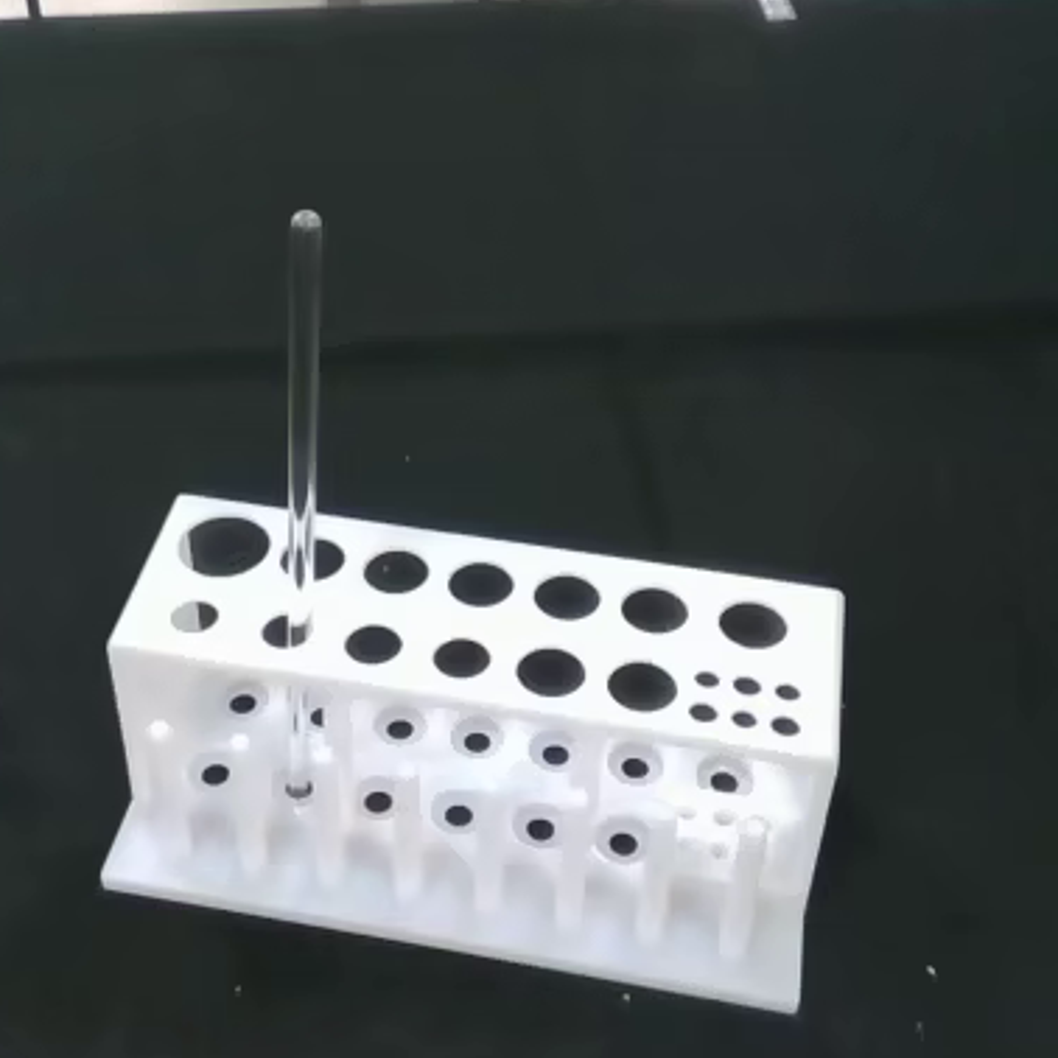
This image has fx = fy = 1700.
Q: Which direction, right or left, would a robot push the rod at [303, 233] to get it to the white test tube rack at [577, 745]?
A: right
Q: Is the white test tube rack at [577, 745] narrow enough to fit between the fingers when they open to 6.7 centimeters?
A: no
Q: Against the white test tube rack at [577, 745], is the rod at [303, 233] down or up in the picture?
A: up
